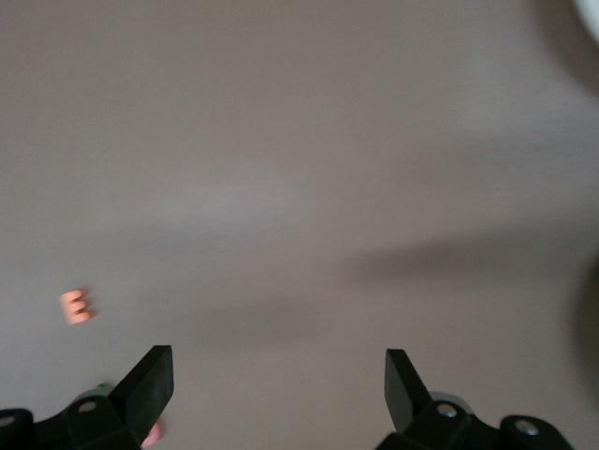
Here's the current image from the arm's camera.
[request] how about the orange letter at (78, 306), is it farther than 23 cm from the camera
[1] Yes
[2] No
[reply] 1
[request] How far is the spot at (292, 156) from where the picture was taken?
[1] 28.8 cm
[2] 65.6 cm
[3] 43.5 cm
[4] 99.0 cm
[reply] 1
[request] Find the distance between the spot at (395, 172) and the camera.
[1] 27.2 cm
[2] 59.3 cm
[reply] 1
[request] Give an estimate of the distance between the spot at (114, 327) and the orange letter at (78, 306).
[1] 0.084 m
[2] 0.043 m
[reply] 2
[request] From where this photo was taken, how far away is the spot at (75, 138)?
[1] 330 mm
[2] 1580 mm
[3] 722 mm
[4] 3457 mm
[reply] 1
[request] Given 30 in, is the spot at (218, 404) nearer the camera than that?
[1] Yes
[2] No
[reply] 1
